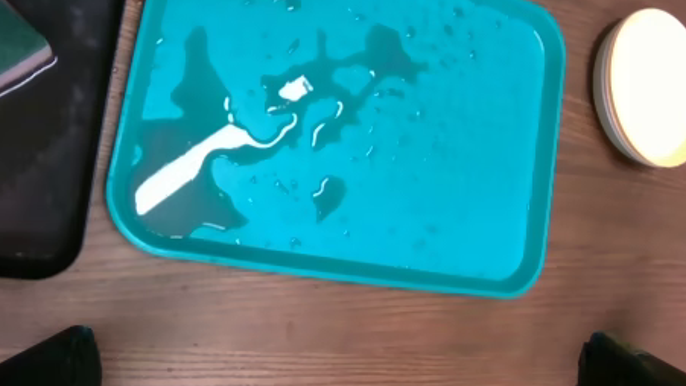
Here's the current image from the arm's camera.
1. farther from camera: point (277, 172) than point (17, 94)?
Yep
2. Can you tell how far point (444, 101) is from the camera? Report lengths in centimeters.
47.1 cm
3. Check whether point (670, 78) lies at a greater depth than point (508, 307).
Yep
4. Estimate the camera's range to point (120, 126). Report lengths in centimeters.
34.0 cm
5. Would you say point (420, 360) lies more than 20 cm from where the camera is?
Yep
6. What's the as-the-crow-flies distance from point (670, 78) to point (508, 307)? Report lengths in centimeters.
36.0 cm
7. Please estimate how far point (17, 94) lies from point (120, 126). Report lengths in centimeters.
6.8 cm
8. From point (277, 172), how far is point (420, 360)? Report lengths in centimeters.
22.1 cm
